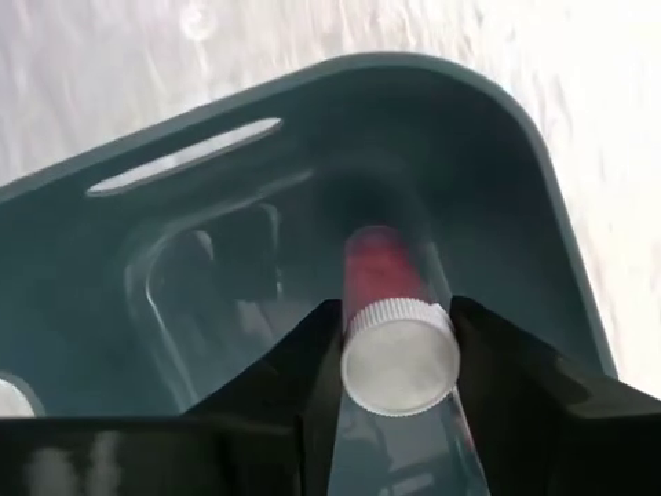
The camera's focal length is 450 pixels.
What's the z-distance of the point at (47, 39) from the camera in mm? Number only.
161

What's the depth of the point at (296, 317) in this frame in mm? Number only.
173

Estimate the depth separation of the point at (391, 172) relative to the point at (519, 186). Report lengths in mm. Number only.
62

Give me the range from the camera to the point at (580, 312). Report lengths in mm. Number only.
95

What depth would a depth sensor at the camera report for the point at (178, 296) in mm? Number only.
170

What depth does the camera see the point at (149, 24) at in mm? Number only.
160

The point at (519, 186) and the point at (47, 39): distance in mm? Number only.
165

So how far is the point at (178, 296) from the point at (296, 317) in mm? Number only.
44

